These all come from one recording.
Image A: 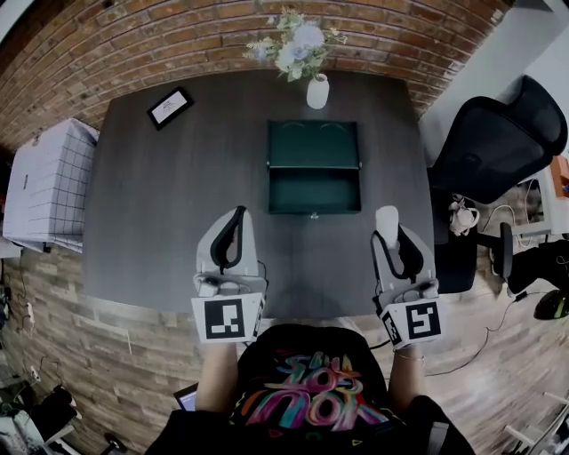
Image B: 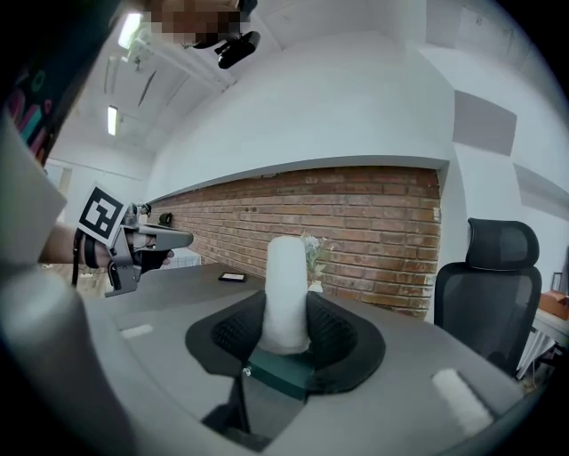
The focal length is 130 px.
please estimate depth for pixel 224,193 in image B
102.8 centimetres.
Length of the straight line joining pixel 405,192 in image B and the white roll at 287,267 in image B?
68.9 centimetres.
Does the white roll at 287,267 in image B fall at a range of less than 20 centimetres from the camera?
Yep.
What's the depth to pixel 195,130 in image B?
128.9 centimetres.
